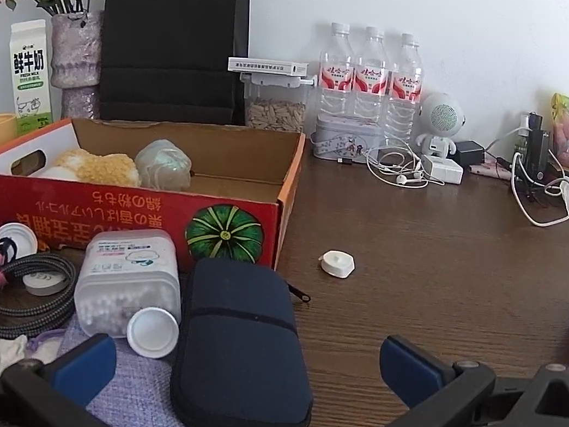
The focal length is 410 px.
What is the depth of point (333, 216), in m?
0.437
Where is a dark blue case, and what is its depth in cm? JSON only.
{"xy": [241, 383], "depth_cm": 18.7}
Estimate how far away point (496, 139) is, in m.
0.667
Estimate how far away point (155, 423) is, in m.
0.166
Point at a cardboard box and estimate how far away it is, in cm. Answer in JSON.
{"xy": [235, 211], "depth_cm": 28.1}
